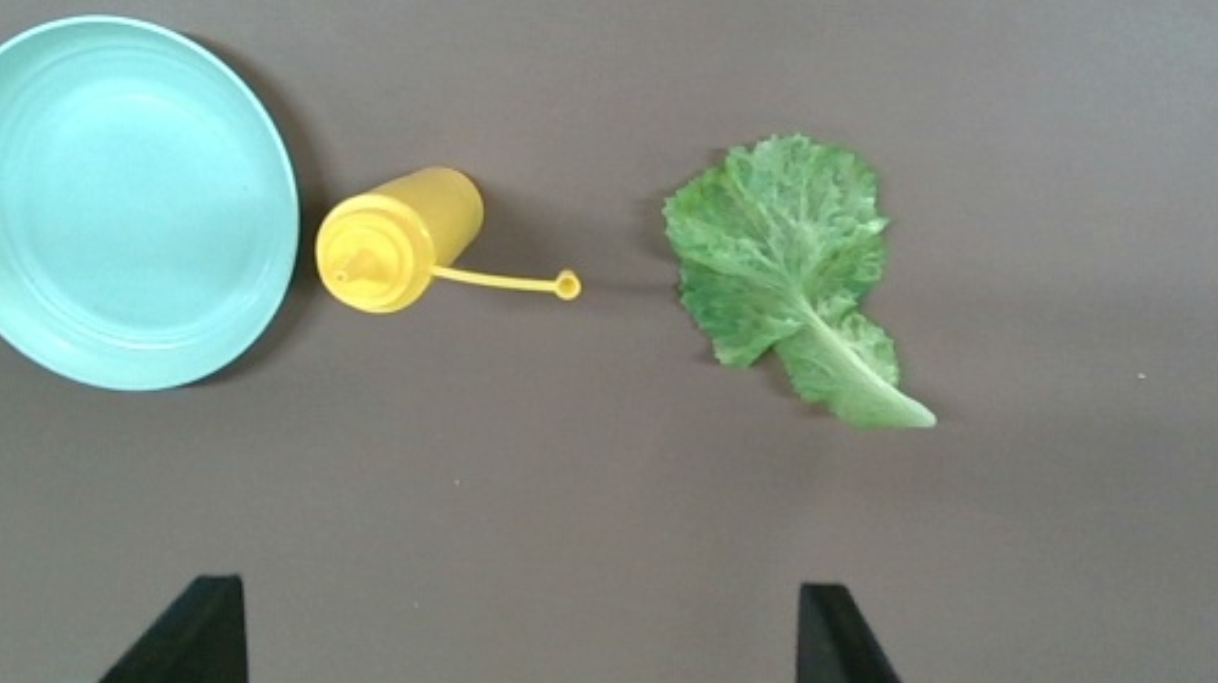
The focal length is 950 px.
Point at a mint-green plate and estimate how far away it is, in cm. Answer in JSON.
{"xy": [115, 196], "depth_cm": 51.5}
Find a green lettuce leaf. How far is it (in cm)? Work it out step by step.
Location: (777, 230)
Opposite edges: (758, 146), (818, 402)
Apparent span = sqrt((818 - 758)**2 + (402 - 146)**2) = 263 px
Physical span ~ 13.9 cm
Distance = focal length * physical span / apparent span = 950 * 13.9 / 263 = 50.2 cm
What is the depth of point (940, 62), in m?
0.482
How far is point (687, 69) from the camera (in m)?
0.490
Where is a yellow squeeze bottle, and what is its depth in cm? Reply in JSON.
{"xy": [394, 237], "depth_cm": 36.3}
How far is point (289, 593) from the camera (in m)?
0.561
